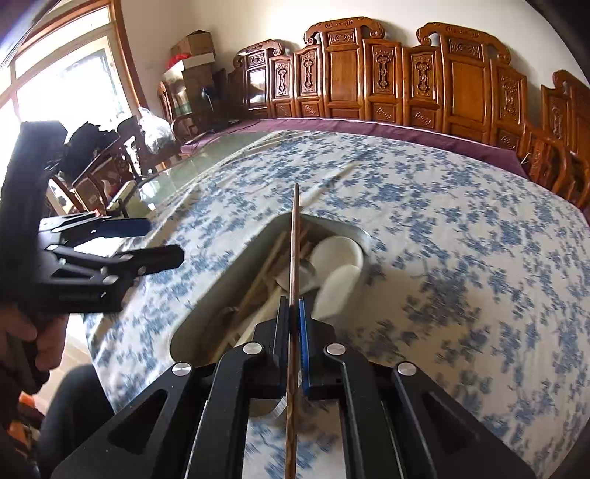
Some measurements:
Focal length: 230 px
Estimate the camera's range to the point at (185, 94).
1.353 meters
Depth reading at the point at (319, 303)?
0.223 meters
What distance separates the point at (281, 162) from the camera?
0.513 meters
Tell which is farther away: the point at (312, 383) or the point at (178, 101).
the point at (178, 101)
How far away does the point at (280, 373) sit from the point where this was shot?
0.070 meters
